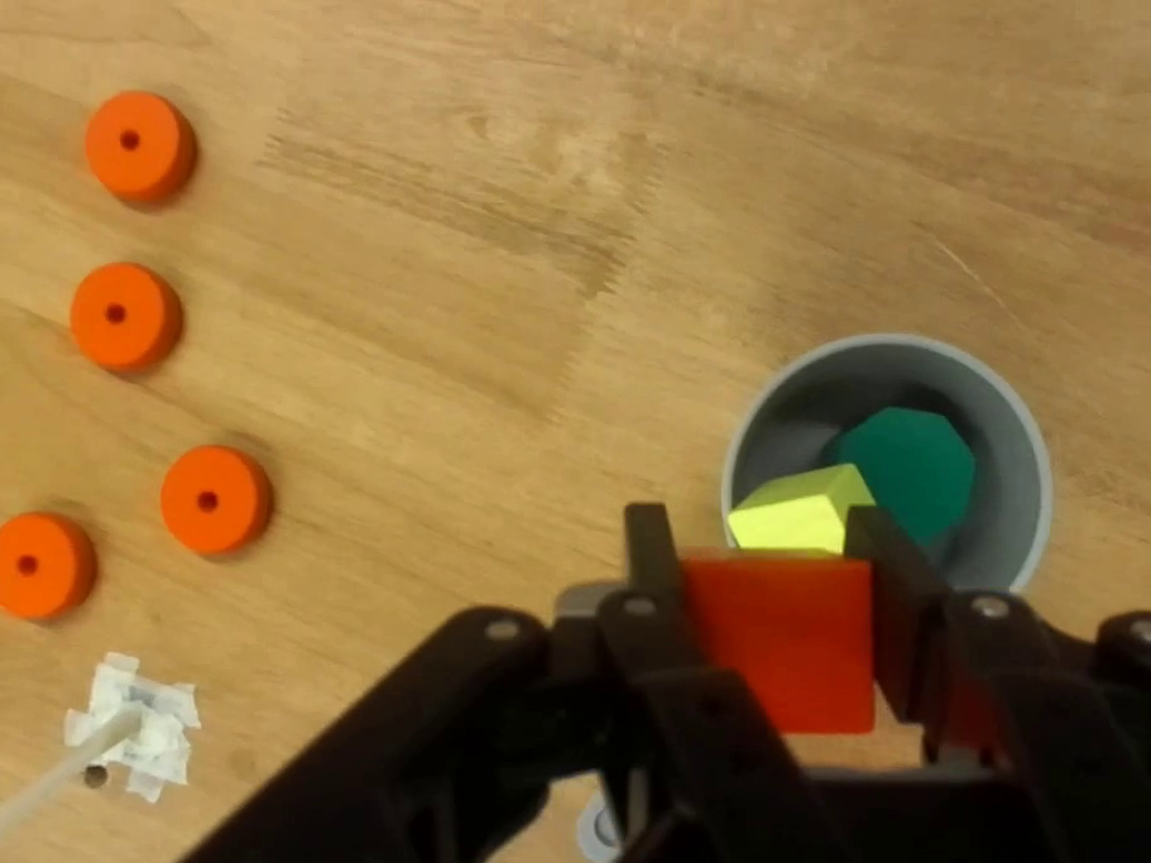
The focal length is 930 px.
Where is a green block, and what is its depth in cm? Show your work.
Pixel: (907, 469)
Edges: (865, 420), (966, 511)
Size in the image = sqrt((966 - 865)^2 + (511 - 420)^2) = 136 px
Physical size: about 3.8 cm
Distance from the camera = focal length * physical size / size in the image = 930 * 3.8 / 136 = 26.0 cm
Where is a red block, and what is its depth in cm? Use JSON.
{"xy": [781, 647], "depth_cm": 14.9}
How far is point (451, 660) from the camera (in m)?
0.112
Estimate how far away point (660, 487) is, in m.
0.312
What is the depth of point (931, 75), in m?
0.305
